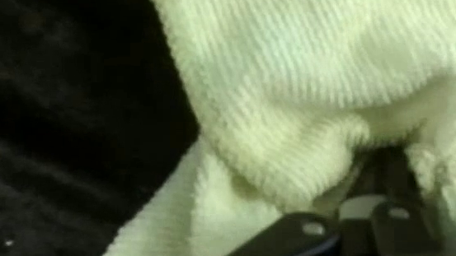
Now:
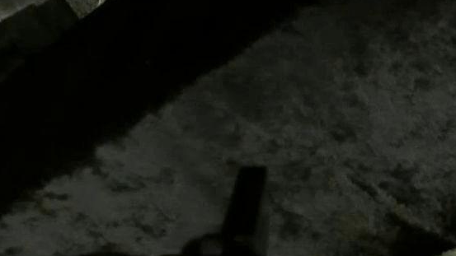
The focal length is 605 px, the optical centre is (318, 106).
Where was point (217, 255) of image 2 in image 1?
on the gripper
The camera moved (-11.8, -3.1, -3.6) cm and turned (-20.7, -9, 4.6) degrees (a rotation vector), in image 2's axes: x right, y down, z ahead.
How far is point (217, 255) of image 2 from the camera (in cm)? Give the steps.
Match in image 1: it moves with the camera, so can't triangulate
Depth ≈ 11.3 cm
